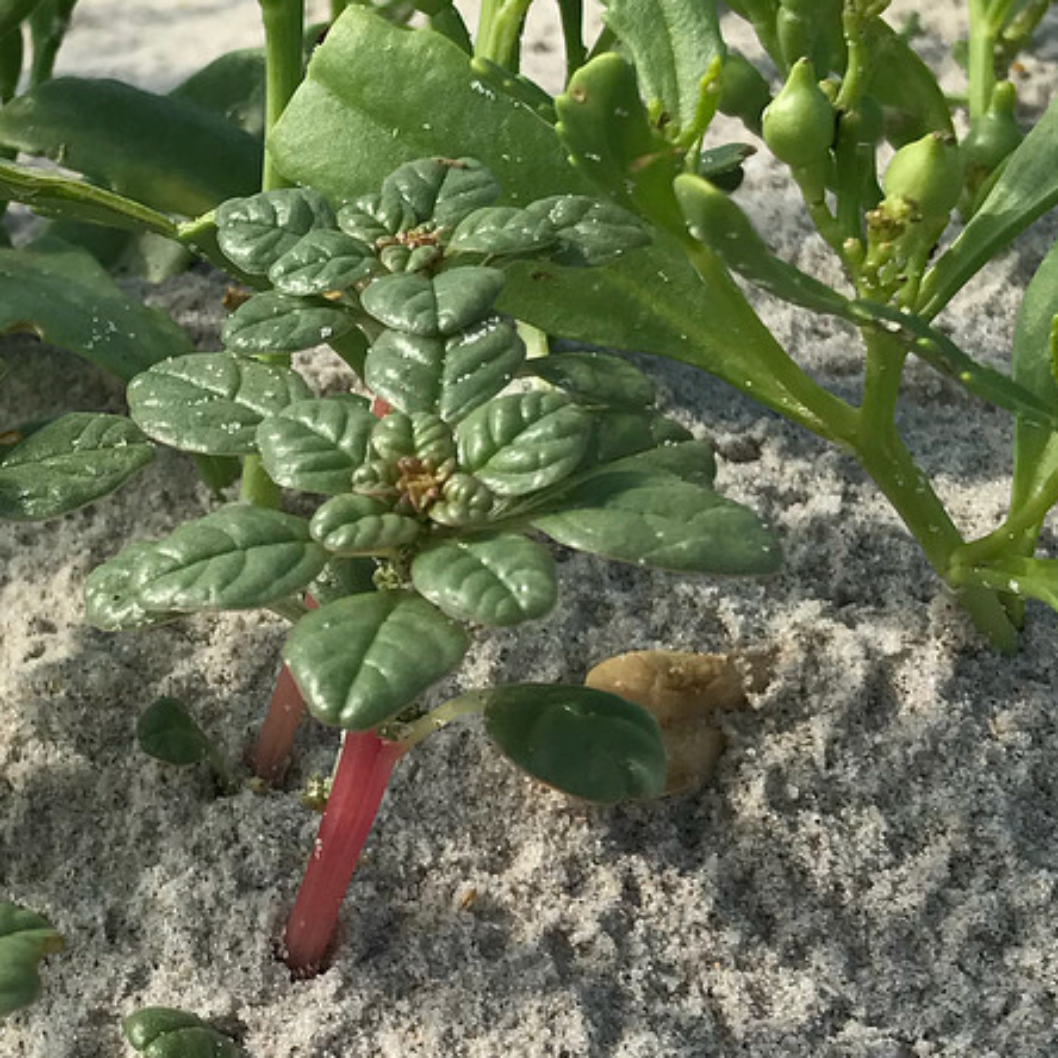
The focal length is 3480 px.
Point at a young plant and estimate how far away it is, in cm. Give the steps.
Location: (420, 484)
Edges: (327, 956), (396, 167)
Size in pixels = √((396 - 327)² + (956 - 167)²) = 792 px
Physical size ≈ 6.4 cm
Distance = focal length · physical size / size in pixels = 3480 · 6.4 / 792 = 28.1 cm
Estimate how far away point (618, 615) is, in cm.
33.9
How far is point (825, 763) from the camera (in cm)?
31.9
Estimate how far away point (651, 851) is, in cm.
31.4
